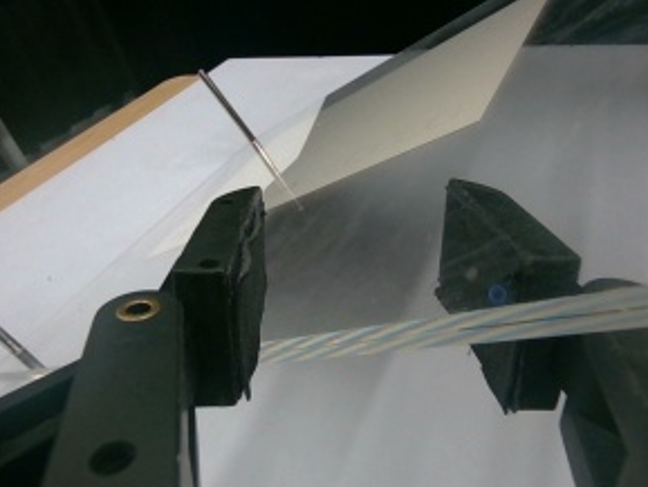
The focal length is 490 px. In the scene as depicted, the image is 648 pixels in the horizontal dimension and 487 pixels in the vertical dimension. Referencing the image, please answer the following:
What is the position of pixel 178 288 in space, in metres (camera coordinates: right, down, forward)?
(-0.024, 0.007, 0.081)

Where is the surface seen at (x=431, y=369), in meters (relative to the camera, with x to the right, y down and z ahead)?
(0.044, 0.051, 0.197)

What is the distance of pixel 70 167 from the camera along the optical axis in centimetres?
42.7

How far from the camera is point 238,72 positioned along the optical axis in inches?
21.59

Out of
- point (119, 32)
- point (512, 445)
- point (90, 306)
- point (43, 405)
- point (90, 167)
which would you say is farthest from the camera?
point (119, 32)

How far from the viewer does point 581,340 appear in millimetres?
70

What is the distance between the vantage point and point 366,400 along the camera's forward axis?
0.625 ft

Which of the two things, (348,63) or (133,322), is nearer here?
(133,322)

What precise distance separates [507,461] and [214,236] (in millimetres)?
131

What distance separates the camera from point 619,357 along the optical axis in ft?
0.206

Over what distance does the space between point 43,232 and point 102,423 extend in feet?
1.109

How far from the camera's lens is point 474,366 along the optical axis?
0.194 meters

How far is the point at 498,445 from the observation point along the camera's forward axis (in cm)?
16.7

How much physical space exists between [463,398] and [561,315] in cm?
12.3

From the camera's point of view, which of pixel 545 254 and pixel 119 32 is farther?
pixel 119 32

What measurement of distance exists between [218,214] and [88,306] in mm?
199

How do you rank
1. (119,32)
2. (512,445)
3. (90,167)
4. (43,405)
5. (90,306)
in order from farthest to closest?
(119,32) → (90,167) → (90,306) → (512,445) → (43,405)

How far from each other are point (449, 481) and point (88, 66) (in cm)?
263.3

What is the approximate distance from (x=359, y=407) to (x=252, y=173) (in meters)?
0.215

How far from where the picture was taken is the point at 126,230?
1.068 ft

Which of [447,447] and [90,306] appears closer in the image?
[447,447]

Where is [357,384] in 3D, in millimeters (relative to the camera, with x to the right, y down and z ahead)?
(14, 58, 197)

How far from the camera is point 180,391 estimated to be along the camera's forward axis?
61 mm
